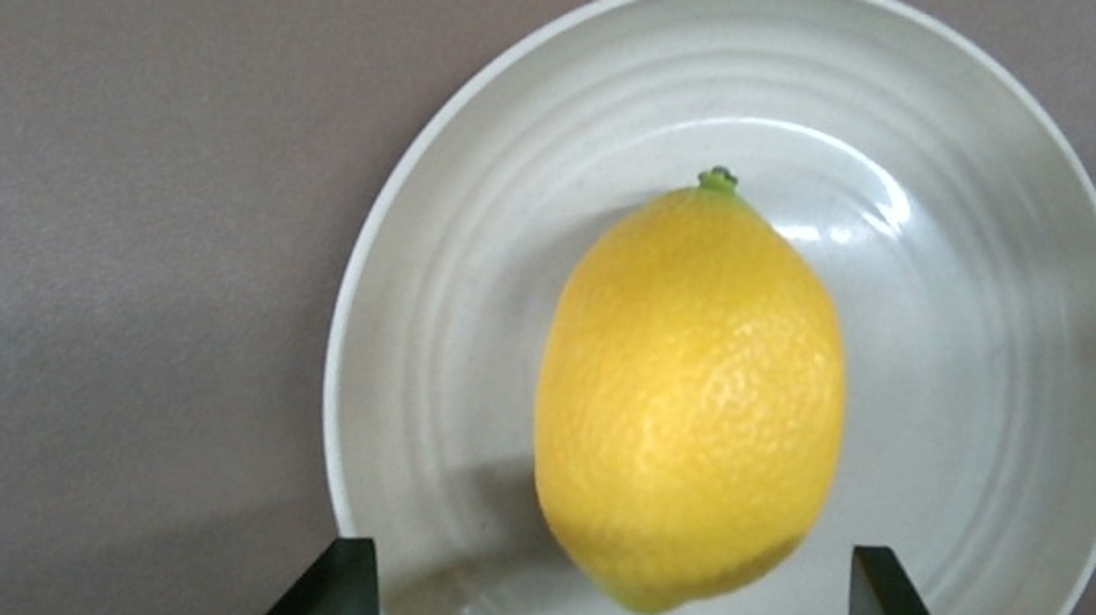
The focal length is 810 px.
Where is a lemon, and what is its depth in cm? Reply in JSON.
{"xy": [690, 392], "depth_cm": 14.1}
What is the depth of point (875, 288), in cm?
20.8
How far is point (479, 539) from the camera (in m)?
0.182
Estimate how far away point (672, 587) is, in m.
0.150
